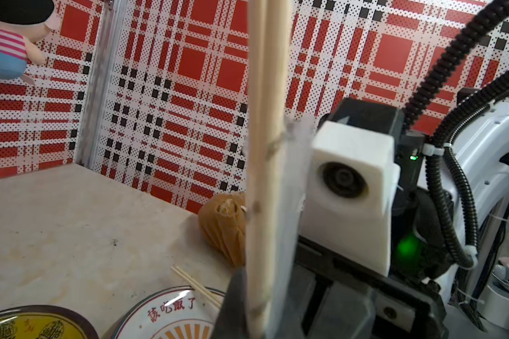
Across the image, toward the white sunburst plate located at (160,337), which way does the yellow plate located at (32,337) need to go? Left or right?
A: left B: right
B
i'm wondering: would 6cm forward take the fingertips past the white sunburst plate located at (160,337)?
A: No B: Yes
A
